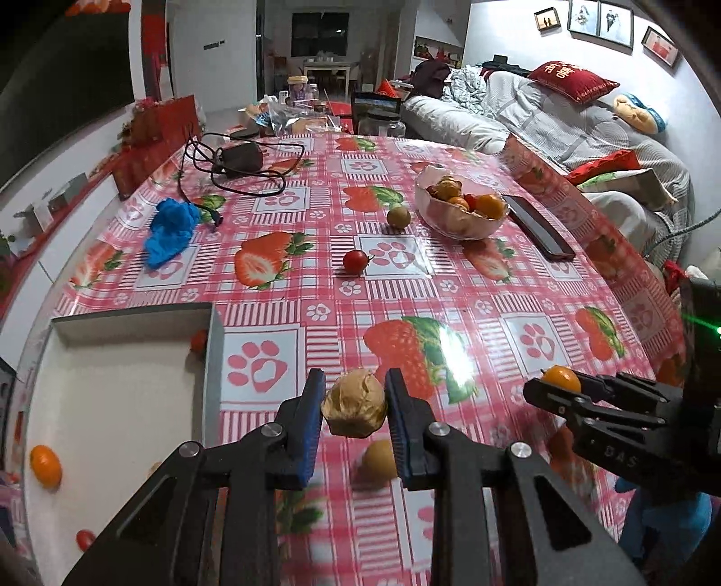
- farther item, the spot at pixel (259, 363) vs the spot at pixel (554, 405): the spot at pixel (259, 363)
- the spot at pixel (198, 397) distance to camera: 17.0 cm
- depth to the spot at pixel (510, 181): 47.9 cm
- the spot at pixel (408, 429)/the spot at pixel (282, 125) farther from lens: the spot at pixel (282, 125)
